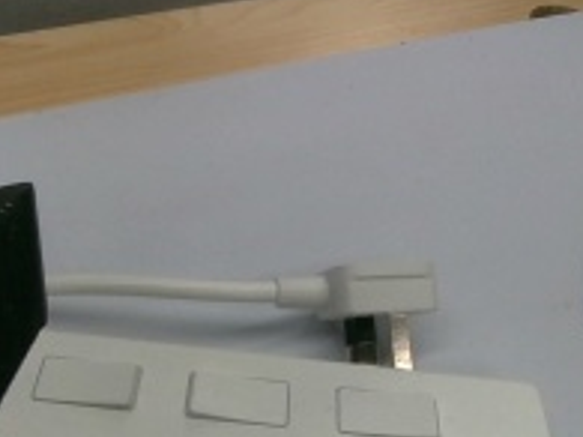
[request] Give a pixel on the plug, and its distance along the optical axis in cm.
[reply] (378, 294), 21.2 cm
[request] Please tell me the depth of the spot at (437, 55) as seen from the camera. Give it in cm.
[reply] 35.9 cm.
